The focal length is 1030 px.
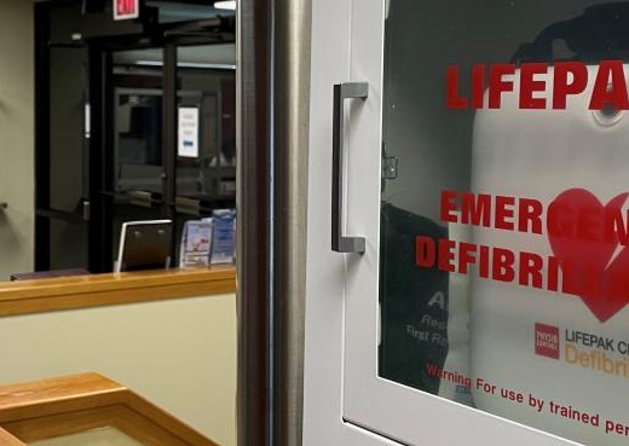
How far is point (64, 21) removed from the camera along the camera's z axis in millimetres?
7491

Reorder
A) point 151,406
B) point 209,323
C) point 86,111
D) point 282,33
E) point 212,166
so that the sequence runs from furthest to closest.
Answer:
point 86,111 > point 212,166 > point 209,323 > point 151,406 > point 282,33

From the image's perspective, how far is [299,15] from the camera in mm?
922

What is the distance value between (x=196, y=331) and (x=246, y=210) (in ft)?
10.2

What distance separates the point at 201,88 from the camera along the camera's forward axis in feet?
20.5

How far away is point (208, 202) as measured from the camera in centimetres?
610

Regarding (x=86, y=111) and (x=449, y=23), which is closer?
(x=449, y=23)

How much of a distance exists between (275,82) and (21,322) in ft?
9.17

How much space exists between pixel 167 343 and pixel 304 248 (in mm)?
3081

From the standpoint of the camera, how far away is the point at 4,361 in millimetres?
3479

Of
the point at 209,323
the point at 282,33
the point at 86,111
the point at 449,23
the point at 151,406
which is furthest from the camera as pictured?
the point at 86,111

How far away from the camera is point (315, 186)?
0.84m

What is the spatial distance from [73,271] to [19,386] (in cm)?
234

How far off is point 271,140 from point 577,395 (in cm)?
39

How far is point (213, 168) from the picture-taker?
6150 mm

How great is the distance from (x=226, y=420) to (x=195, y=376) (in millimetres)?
245

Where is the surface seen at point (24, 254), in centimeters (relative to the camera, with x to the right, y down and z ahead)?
(-223, 24, 783)

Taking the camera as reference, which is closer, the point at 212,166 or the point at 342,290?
the point at 342,290

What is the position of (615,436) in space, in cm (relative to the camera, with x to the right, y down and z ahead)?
(18, 13, 64)

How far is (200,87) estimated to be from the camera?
625cm

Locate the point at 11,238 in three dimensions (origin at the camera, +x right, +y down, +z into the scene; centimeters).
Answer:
(-231, 12, 775)

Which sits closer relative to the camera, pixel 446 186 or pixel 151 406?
pixel 446 186

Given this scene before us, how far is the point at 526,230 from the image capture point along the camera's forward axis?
697mm
